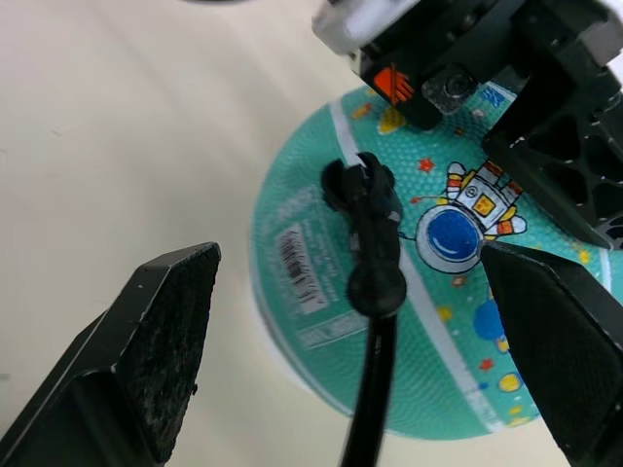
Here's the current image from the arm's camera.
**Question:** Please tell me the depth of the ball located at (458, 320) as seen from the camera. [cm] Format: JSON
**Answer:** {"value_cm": 11.2}

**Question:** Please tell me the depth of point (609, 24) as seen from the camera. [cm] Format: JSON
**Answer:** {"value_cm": 7.7}

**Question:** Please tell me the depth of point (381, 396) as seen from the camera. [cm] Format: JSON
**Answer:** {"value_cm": 8.5}

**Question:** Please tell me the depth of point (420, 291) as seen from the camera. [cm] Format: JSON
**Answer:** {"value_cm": 11.5}

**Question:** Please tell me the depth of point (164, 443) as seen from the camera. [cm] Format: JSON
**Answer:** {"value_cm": 6.7}

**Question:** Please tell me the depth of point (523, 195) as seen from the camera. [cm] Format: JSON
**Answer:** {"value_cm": 11.5}

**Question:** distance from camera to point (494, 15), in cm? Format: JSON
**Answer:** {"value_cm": 9.1}

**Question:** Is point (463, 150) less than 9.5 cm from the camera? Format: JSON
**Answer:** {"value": false}

